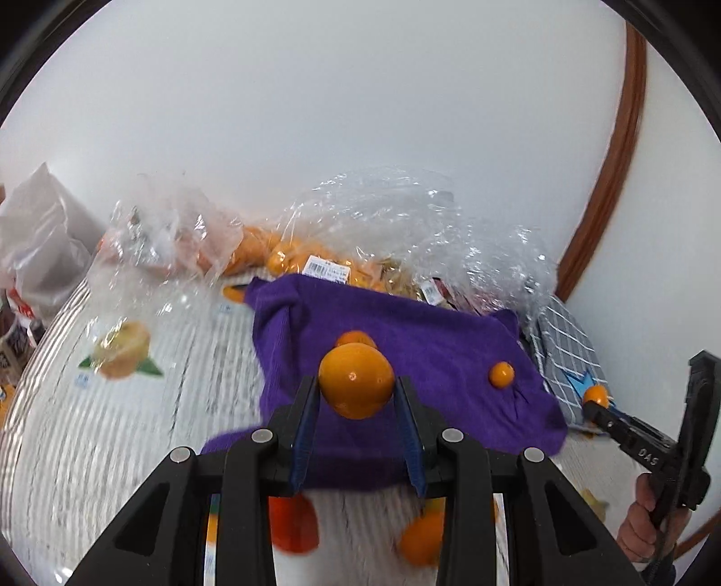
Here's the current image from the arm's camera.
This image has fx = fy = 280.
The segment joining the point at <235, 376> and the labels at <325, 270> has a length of 188 mm.
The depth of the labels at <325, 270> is 358 mm.
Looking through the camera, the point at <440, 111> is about 349 mm away.
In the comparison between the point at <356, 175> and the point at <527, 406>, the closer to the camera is the point at <527, 406>.
